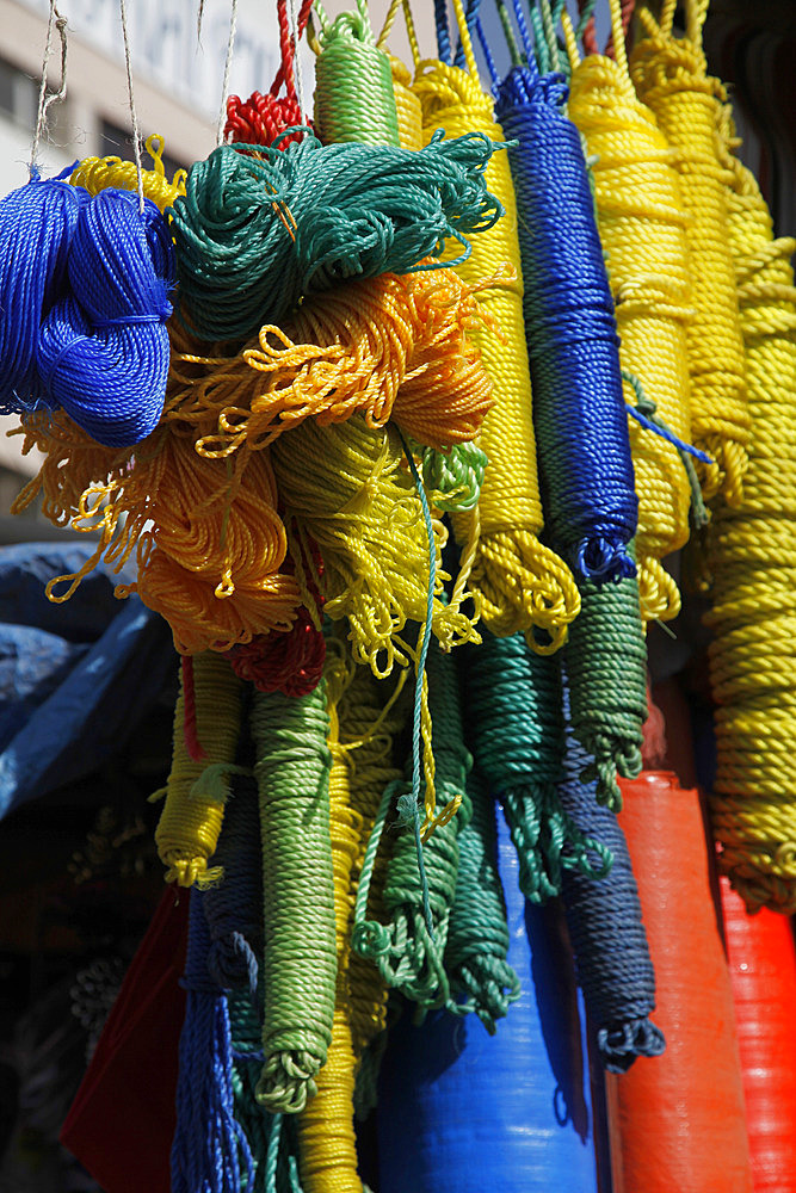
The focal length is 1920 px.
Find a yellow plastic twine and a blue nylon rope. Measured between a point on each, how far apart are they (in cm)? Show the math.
Yellow plastic twine: pixel (347, 368), depth ≈ 116.0 cm
Blue nylon rope: pixel (568, 333), depth ≈ 145.6 cm
Gap across the image ≈ 17.1 cm
Depth gap = 145.6 - 116.0 = 29.6 cm
Distance = √(gap across the image² + depth gap²) = √(17.1² + 29.6²) = 34.2 cm
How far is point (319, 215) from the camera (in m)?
1.154
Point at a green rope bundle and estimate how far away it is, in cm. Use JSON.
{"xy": [294, 892], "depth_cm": 132.7}
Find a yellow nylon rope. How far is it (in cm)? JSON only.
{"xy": [508, 424], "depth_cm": 140.9}
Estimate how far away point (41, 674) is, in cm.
174.3
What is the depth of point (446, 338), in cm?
121.1
